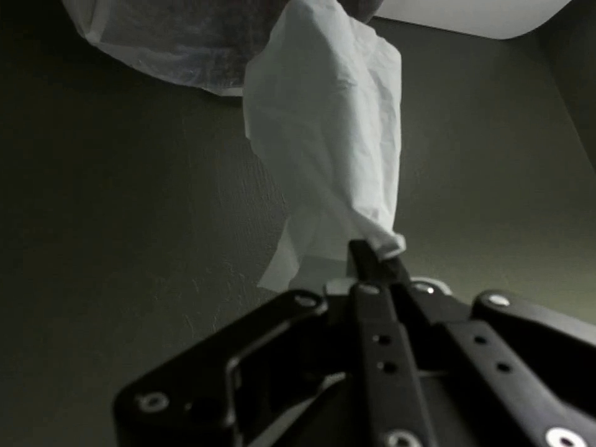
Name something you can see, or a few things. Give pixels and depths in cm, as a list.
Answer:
- tissue [325, 118]: 19.0 cm
- bagged bin [175, 46]: 47.5 cm

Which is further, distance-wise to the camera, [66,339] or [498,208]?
[498,208]

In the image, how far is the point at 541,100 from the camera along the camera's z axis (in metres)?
0.946

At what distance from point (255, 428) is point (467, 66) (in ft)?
3.037

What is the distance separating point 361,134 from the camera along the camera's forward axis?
18.4 centimetres

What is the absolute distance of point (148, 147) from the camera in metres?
0.559

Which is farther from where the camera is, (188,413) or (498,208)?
(498,208)

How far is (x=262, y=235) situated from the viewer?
1.882 feet

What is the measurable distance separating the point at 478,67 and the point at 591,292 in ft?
1.511

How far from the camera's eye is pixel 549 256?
770mm

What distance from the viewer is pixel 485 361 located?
0.300 feet

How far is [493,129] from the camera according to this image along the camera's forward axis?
0.847 metres

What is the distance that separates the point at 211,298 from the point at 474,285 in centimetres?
39.2

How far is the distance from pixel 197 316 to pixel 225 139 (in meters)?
0.241

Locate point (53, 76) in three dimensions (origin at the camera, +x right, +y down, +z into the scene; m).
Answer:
(-0.296, -0.178, 0.545)

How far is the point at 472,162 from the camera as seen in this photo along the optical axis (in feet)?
2.579

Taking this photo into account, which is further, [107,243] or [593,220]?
[593,220]

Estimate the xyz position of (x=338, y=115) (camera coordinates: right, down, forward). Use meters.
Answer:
(0.016, -0.044, 0.186)
